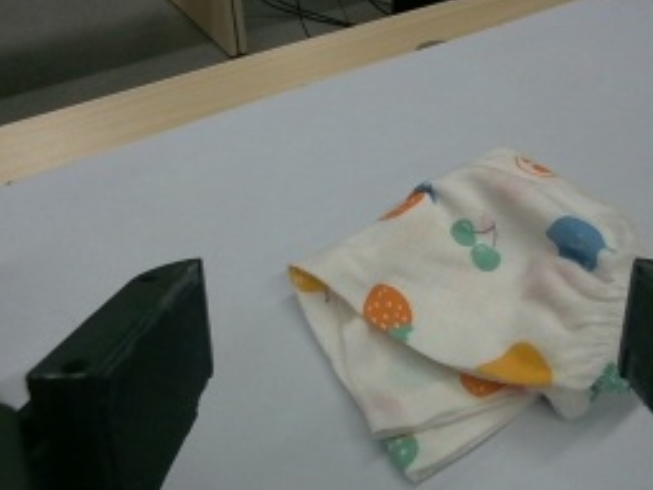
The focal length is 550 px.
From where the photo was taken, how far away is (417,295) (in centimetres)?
25.0

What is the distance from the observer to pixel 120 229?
0.305 meters

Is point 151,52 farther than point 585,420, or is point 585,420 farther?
point 151,52

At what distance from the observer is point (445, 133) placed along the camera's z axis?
1.195 feet

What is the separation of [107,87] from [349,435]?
1711 mm

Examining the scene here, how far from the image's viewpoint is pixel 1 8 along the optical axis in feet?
6.758

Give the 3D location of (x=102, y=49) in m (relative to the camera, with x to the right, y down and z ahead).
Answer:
(-0.727, -0.640, 1.862)

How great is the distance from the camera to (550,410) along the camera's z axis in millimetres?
226

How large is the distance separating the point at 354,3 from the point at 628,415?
78.68 inches

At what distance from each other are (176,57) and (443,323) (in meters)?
1.793

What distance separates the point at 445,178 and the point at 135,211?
17.1 centimetres

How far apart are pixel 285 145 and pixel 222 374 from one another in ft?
0.545

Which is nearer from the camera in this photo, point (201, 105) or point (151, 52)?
point (201, 105)

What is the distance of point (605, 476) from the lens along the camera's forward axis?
205 mm

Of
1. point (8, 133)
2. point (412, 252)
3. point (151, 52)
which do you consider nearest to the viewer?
point (412, 252)

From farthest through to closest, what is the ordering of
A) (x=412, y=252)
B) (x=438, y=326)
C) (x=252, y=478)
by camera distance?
(x=412, y=252)
(x=438, y=326)
(x=252, y=478)

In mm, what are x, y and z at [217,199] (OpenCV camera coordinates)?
(-62, -26, 322)

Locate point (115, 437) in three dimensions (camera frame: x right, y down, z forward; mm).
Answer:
(-25, 23, 68)

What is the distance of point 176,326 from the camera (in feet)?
0.280

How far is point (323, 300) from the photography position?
0.853 ft

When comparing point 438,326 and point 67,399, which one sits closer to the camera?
point 67,399

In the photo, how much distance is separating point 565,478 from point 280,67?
37.2 centimetres

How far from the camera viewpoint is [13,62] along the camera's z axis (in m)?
1.802
